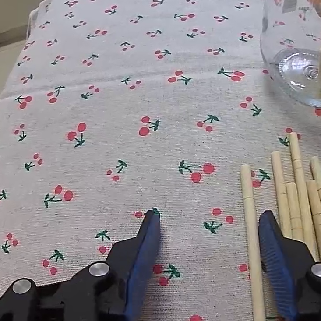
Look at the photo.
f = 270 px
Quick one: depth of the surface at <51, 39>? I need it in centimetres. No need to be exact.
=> 23 cm, roughly.
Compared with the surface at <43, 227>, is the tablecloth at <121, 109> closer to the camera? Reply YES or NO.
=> NO
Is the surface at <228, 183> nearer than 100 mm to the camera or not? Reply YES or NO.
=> NO
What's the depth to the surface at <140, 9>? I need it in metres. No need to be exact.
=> Approximately 0.23 m.
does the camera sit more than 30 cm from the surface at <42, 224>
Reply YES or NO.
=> NO
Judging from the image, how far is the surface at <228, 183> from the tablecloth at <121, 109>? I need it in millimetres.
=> 84 mm
